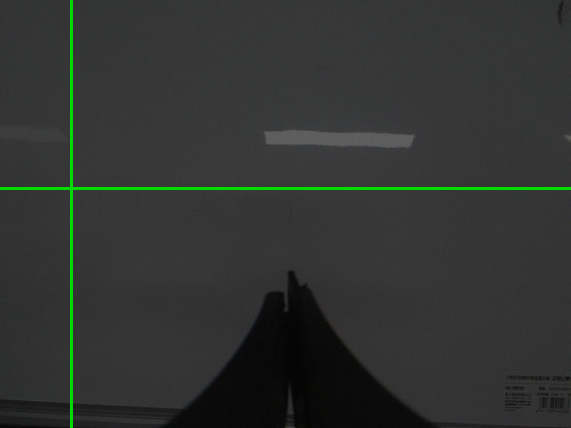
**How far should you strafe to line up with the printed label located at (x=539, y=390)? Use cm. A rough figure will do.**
18 to the right

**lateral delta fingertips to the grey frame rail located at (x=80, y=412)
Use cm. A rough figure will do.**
15 to the left

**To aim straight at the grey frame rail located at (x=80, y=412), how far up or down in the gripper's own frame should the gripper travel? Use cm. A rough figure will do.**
19 down

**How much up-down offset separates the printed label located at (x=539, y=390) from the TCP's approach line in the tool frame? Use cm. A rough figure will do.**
16 down

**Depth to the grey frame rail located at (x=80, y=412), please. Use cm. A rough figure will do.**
33

